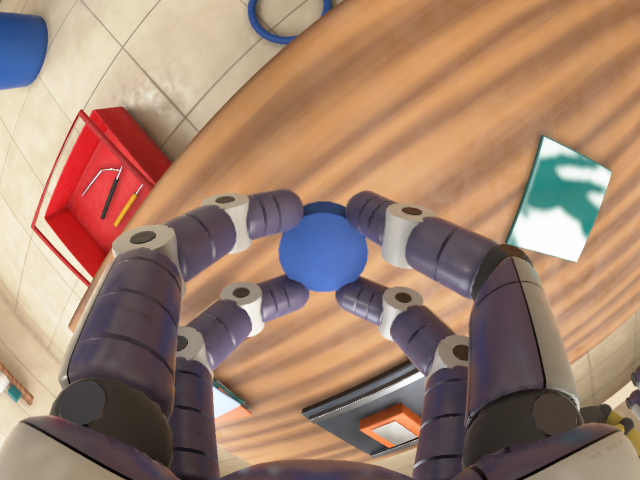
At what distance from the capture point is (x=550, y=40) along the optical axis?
0.694 feet

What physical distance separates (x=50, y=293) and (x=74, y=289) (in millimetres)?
337

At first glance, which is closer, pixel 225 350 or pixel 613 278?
pixel 225 350

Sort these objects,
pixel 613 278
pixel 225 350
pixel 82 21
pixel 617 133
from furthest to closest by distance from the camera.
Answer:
pixel 82 21 > pixel 613 278 > pixel 617 133 > pixel 225 350

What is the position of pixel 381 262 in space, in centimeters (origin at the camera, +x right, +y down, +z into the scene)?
(6.8, 2.5, 33.4)

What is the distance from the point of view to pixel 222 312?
163mm

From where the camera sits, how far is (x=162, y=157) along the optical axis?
3.468ft

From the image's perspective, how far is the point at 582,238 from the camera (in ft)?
0.96

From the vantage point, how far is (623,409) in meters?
1.61

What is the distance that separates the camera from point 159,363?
0.215 ft

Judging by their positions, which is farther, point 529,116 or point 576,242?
point 576,242

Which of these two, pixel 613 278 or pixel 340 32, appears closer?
pixel 340 32

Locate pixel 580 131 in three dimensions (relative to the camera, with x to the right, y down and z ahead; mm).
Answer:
(295, -123, 247)

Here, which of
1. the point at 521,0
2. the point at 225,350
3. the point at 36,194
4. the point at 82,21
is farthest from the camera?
the point at 36,194

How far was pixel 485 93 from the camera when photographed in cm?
24.9

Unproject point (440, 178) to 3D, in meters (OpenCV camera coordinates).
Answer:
(0.121, -0.062, 0.290)

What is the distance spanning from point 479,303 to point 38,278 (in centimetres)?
241.5

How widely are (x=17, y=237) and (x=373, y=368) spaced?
7.550 feet

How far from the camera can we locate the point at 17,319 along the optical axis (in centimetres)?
168.7

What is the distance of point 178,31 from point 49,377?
106.87 inches

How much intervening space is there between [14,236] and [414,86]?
2412 mm

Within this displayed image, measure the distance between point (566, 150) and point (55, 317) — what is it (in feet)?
8.72

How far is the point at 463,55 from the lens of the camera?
0.774 feet
